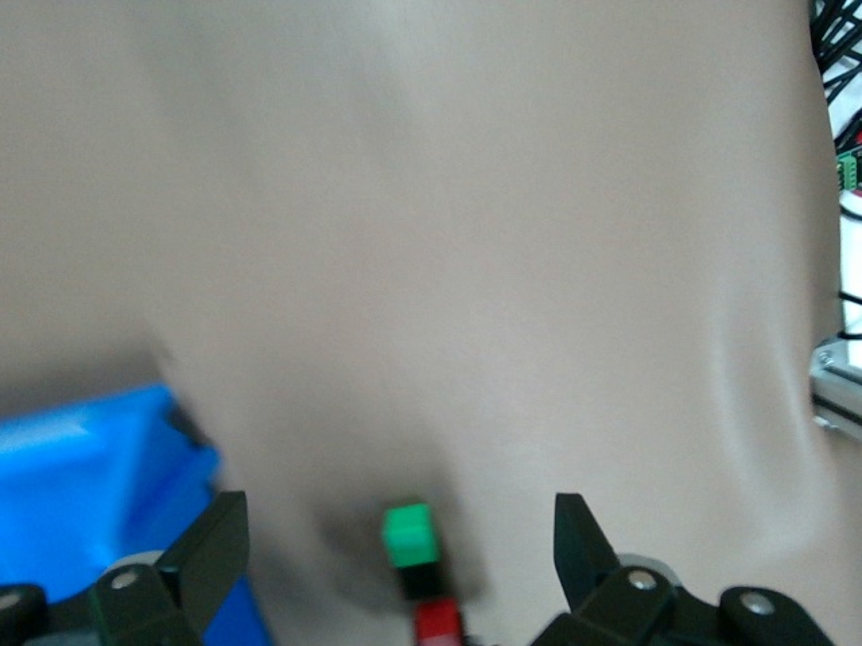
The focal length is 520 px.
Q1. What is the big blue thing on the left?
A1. It looks like a blue plastic bin or container.

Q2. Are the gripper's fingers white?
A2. No, they're black.

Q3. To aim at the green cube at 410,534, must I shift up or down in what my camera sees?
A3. Down.

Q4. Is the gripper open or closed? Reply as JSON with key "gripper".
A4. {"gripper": "open"}

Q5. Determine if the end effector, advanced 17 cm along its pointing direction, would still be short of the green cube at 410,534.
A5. Yep.

